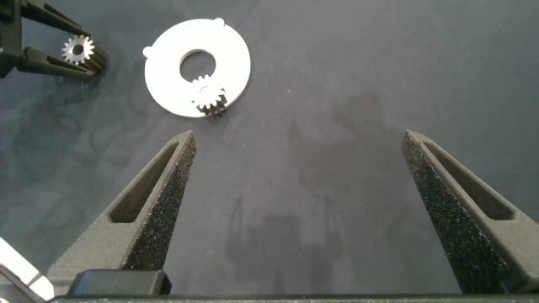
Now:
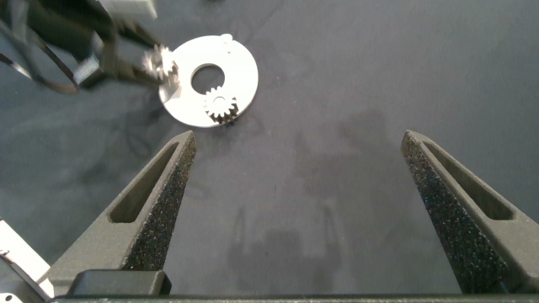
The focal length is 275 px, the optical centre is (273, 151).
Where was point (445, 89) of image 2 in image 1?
[446, 74]
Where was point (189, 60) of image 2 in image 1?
[177, 45]
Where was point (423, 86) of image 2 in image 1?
[424, 71]
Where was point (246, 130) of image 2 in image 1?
[238, 121]
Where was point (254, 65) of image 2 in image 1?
[246, 51]
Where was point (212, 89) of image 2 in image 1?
[200, 78]
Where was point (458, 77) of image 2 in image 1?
[461, 61]
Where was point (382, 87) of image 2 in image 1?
[381, 73]
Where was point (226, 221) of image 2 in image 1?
[220, 218]
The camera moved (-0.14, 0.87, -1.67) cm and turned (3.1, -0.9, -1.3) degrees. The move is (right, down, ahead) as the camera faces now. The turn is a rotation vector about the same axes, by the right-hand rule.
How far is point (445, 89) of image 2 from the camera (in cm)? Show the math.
Same point in image 1: (446, 74)
Lens distortion: small
With the camera's turn undone = (446, 74) rotated by (-3.1, 0.9, 1.3) degrees = (451, 93)
Shift in x = 451 - 445 = 6 px, too small to triangulate
Depth ≈ 37.0 cm
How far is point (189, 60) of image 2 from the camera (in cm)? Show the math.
Same point in image 1: (177, 45)
Lens distortion: small
With the camera's turn undone = (177, 45) rotated by (-3.1, 0.9, 1.3) degrees = (186, 60)
Shift in x = 186 - 189 = -3 px, too small to triangulate
Depth ≈ 39.2 cm
